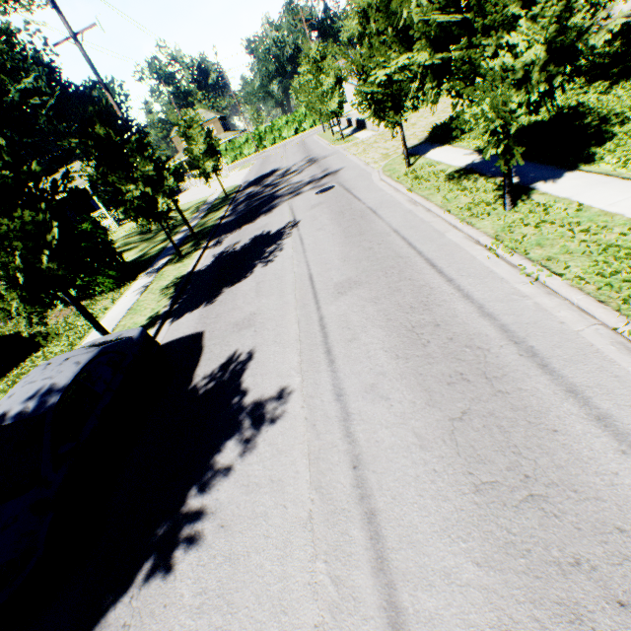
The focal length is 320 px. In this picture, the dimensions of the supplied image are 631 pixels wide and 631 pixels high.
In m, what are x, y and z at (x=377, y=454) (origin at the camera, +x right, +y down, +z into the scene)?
(0.78, 1.74, 3.97)

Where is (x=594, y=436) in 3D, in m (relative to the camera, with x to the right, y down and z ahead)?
(2.91, 1.26, 3.29)

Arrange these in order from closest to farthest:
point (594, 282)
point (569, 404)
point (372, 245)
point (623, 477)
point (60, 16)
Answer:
point (623, 477) < point (569, 404) < point (594, 282) < point (372, 245) < point (60, 16)

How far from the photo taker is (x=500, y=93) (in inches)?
202

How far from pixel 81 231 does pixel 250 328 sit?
11.2 metres

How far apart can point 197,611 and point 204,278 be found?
33.0 feet

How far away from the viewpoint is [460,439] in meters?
3.75

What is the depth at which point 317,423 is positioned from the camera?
467 cm

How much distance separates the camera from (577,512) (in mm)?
2865

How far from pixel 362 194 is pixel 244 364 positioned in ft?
31.4

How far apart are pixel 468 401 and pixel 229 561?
136 inches

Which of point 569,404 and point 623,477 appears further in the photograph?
point 569,404

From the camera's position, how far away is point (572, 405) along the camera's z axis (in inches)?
142

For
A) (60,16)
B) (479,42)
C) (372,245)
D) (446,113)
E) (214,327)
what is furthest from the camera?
(446,113)

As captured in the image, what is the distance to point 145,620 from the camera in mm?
3416

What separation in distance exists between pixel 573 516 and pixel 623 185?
23.5ft

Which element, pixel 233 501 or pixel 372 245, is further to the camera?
pixel 372 245

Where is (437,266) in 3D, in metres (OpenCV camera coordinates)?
(2.65, -1.06, 6.87)

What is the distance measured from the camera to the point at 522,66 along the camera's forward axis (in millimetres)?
5184

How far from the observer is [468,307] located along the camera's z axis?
217 inches

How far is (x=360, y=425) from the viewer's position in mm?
4383

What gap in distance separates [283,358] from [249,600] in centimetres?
364

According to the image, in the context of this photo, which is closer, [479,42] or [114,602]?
[114,602]
